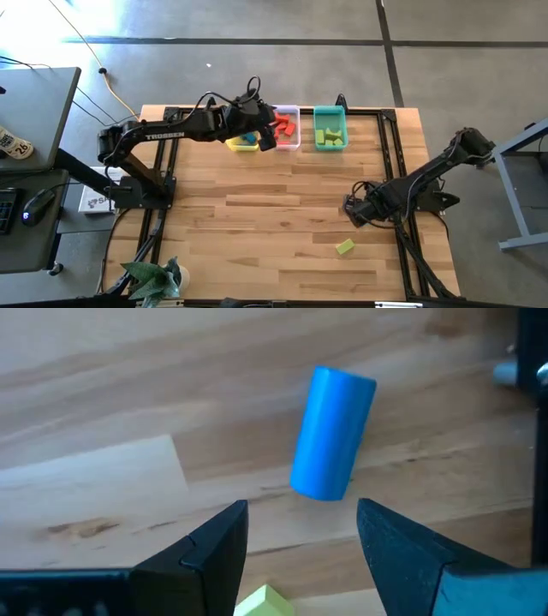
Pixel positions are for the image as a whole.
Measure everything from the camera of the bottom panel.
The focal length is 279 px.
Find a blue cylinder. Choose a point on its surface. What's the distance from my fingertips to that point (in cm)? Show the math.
Where the fingertips would meet: at (305, 510), depth ≈ 10.9 cm
Blue cylinder: at (333, 432), depth ≈ 13.2 cm
Forward = object depth - fingertip depth = 13.2 - 10.9 = 2.3 cm
Right of the fingertips ≈ 1.6 cm
Down from the fingertips ≈ -3.3 cm
Straight-line distance = √(forward² + right² + down²) = √(2.3² + 1.6² + (-3.3)²) = 4.3 cm
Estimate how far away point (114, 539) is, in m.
0.187
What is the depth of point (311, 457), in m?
0.136
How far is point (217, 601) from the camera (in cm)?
6.9
